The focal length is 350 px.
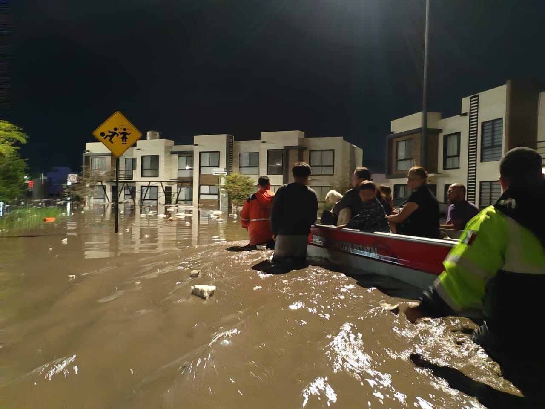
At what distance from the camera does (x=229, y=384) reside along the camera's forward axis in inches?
86.2

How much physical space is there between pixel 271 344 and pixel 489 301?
157cm

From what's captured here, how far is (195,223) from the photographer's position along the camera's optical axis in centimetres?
1452

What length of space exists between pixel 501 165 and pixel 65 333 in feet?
11.7

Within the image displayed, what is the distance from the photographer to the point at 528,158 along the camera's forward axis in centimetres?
212

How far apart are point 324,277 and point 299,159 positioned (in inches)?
1048

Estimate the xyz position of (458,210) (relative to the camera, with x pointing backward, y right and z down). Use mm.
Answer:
(-6203, 3315, 102)

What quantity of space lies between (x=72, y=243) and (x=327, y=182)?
2458cm

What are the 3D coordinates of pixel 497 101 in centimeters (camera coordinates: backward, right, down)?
(-1778, 1150, -527)

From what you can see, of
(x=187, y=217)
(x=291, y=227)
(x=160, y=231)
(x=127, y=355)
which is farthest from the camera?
(x=187, y=217)

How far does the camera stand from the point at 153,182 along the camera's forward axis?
120 feet

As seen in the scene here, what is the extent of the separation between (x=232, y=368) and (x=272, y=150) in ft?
99.4

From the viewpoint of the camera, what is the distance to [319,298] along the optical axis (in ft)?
12.6

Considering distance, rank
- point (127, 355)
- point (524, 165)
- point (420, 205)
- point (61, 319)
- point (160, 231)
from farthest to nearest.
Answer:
1. point (160, 231)
2. point (420, 205)
3. point (61, 319)
4. point (127, 355)
5. point (524, 165)

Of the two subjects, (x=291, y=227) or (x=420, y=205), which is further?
(x=291, y=227)

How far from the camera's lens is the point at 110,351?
8.57 feet

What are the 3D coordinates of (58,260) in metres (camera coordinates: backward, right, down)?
(-5.96, -3.67, 0.97)

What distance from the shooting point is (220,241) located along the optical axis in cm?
884

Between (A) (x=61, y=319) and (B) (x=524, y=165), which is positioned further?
(A) (x=61, y=319)

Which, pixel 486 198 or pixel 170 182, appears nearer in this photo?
pixel 486 198

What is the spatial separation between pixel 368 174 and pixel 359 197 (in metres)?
0.45

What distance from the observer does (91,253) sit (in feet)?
21.9

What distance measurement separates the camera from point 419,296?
392 centimetres
